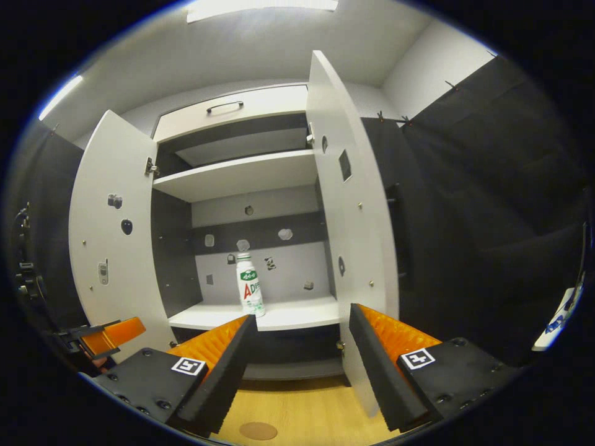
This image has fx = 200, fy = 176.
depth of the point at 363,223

About 23.4 cm.

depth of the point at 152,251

About 49.8 cm.

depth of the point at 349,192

About 27.5 cm.

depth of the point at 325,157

About 38.7 cm.

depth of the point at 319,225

About 83.1 cm.

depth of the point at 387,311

About 17.9 cm.

